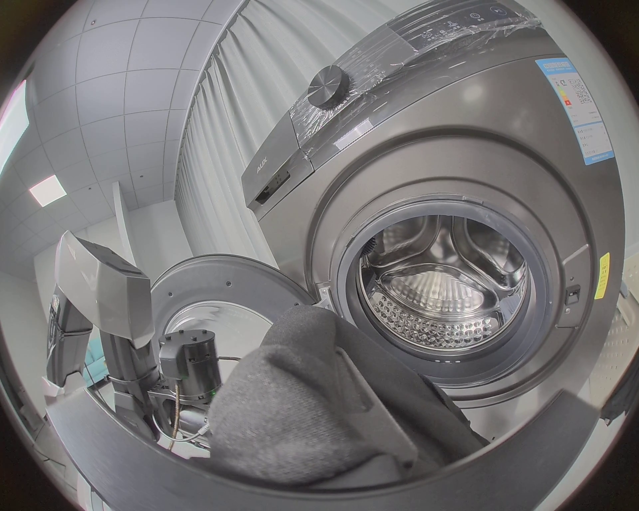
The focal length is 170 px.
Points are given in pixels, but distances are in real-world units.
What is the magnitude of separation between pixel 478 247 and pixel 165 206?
4849 mm

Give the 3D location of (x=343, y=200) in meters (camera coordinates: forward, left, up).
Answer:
(0.237, -0.034, 0.079)

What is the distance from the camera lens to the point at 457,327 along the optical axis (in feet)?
1.319

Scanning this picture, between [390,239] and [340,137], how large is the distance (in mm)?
387

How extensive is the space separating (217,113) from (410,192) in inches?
75.44

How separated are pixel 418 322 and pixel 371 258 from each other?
0.853ft

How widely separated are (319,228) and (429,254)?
0.339 meters

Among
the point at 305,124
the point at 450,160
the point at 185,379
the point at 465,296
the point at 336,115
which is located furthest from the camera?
the point at 465,296

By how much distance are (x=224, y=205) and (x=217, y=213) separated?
25.9 centimetres

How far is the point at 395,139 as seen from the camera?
0.154 metres

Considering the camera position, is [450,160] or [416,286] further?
[416,286]

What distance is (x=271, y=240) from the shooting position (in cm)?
37.4

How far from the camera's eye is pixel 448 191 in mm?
149

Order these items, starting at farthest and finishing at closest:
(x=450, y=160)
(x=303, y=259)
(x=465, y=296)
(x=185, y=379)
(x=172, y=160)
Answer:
(x=172, y=160) > (x=465, y=296) > (x=303, y=259) > (x=450, y=160) > (x=185, y=379)

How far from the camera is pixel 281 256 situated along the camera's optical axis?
1.213ft

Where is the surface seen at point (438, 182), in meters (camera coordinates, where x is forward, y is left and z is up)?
(0.153, -0.126, 0.078)

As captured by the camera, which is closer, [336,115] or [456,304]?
[336,115]

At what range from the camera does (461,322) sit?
40.7 cm

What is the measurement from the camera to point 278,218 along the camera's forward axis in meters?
0.327

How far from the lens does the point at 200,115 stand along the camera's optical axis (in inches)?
55.57

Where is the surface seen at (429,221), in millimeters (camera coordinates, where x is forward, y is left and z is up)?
(399, -284, 89)

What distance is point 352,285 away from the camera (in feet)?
1.046

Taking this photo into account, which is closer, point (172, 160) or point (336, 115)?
point (336, 115)
